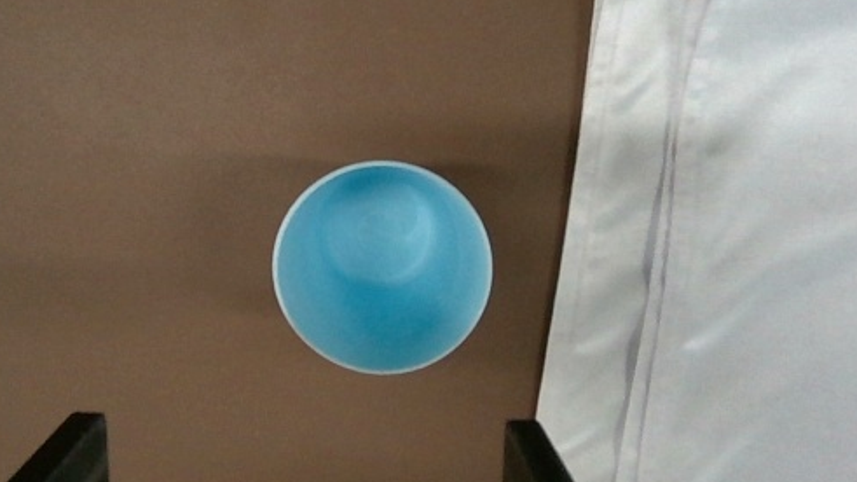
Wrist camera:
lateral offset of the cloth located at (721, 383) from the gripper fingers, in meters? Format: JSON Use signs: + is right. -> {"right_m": 0.187}
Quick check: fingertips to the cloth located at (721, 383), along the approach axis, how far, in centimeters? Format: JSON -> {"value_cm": 15.2}
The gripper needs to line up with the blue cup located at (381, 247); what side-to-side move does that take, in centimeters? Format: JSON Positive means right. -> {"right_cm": 2.5}
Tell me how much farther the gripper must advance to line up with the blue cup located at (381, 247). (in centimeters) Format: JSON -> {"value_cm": 15.8}
